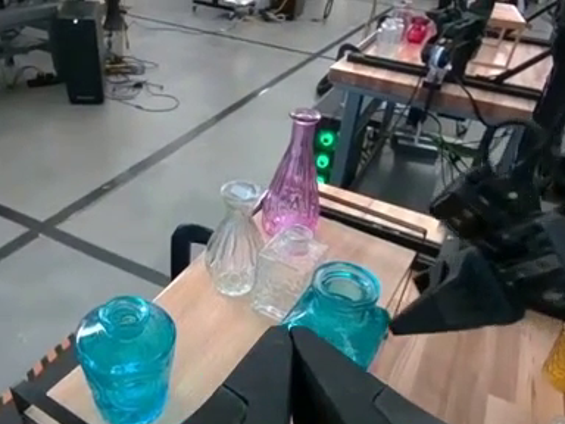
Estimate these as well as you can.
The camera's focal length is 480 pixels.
- How far must the fingertips go to be at the tall pink vase at (292, 202)? (Unit: millimeters) Answer in JSON.
- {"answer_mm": 446}
